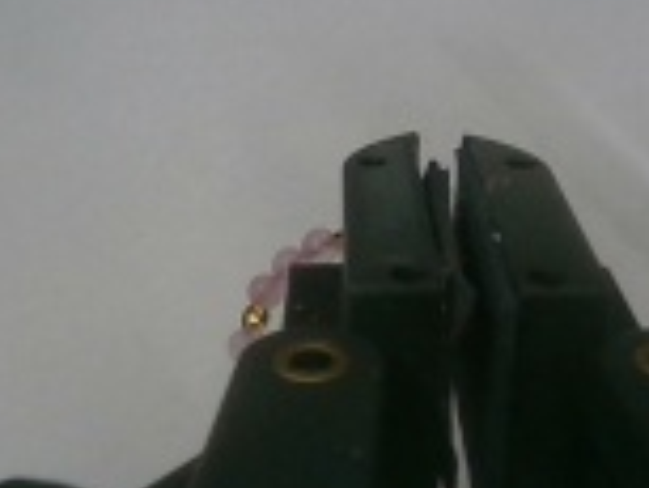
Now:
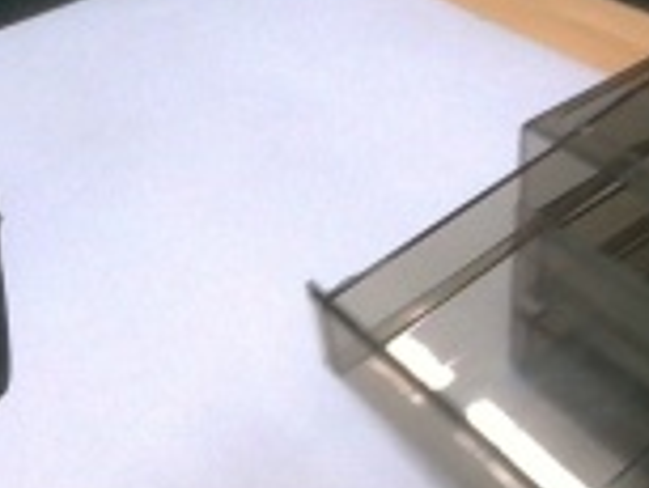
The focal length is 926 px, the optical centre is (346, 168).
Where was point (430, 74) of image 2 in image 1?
out of view
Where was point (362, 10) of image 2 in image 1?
out of view
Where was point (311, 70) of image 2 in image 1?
out of view
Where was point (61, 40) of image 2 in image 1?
out of view
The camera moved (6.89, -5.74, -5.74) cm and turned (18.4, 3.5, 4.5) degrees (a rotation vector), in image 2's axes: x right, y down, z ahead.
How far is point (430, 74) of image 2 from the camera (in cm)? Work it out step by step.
Match in image 1: out of view, so can't triangulate
Depth by eye ~ 48.1 cm
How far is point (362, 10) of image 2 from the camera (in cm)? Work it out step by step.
Match in image 1: out of view, so can't triangulate
Depth by eye ~ 54.3 cm
